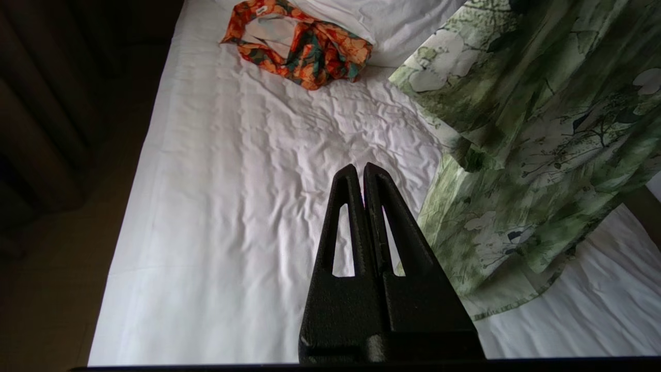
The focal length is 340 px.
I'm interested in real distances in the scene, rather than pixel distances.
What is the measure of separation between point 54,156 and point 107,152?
0.338m

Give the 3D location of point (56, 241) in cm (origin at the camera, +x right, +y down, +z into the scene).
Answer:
(-97.6, 17.6, 117.3)

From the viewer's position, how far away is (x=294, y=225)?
2.196ft

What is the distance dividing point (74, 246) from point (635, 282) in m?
1.614

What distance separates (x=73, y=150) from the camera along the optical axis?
1.278 meters

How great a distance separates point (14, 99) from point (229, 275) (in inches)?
36.84

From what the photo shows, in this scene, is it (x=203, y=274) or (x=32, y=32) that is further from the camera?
(x=32, y=32)

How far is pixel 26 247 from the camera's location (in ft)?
3.770

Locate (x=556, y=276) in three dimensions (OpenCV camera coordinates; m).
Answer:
(0.457, 0.171, 0.660)

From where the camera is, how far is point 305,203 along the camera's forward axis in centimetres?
70.6

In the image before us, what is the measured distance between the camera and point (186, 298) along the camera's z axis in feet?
1.804

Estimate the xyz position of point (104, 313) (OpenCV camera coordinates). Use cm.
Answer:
(-35.9, 19.4, 52.4)

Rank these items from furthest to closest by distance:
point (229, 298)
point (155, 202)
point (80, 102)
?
point (80, 102) → point (155, 202) → point (229, 298)

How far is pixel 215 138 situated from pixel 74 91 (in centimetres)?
90.6

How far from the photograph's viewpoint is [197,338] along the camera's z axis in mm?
515

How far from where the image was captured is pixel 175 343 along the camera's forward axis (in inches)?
19.91

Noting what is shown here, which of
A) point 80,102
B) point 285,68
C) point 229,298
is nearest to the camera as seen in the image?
point 229,298

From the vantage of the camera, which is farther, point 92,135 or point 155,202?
point 92,135

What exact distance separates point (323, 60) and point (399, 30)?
0.267 metres

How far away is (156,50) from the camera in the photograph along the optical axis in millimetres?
1890

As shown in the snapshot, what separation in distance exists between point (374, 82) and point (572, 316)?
2.514 feet

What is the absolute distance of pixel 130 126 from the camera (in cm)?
156.1

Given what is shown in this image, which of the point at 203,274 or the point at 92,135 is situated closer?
the point at 203,274
